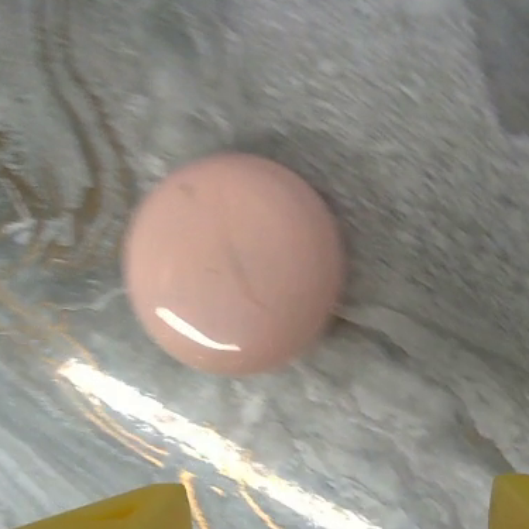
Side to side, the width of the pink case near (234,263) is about 4.7 cm.
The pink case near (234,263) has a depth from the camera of 11.2 cm.
